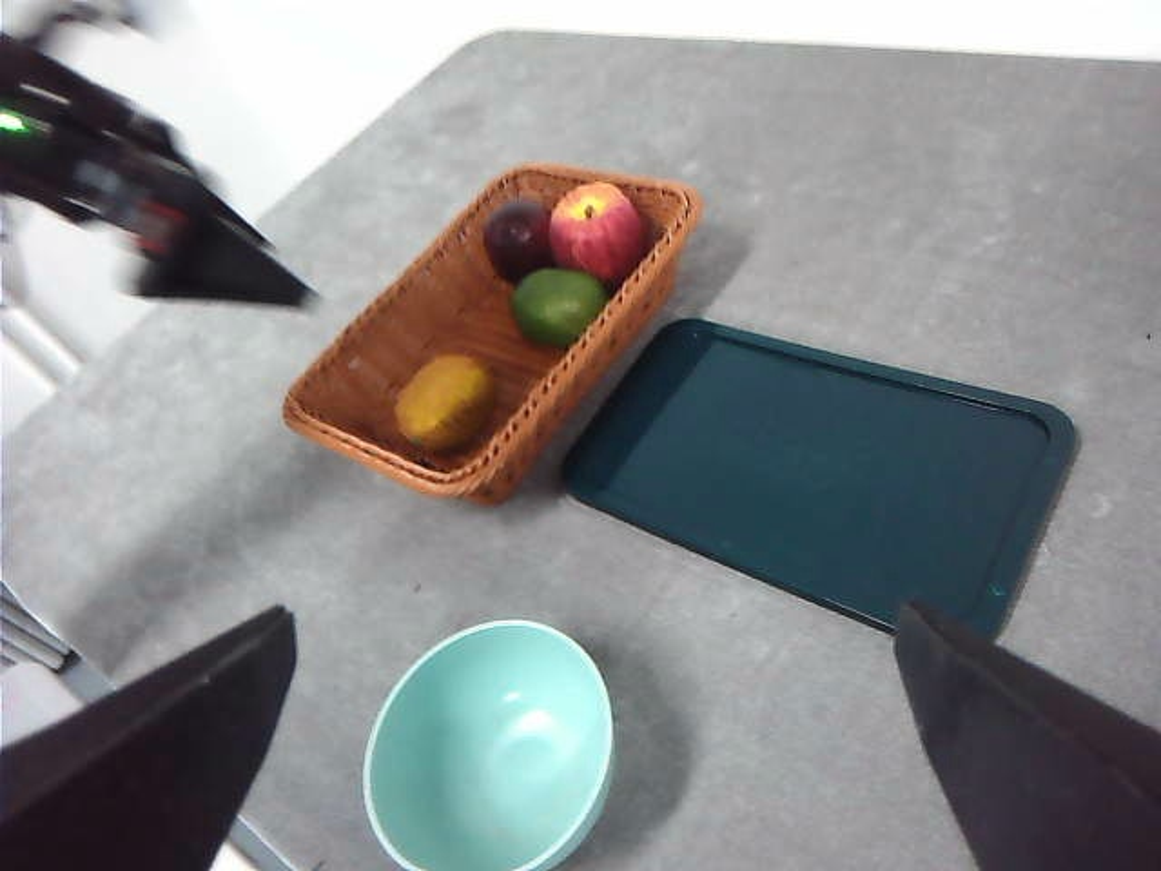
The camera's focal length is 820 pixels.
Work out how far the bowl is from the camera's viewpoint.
426mm
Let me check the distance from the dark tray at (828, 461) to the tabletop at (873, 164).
291mm
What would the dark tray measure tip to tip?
270mm
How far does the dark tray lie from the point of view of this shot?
480mm
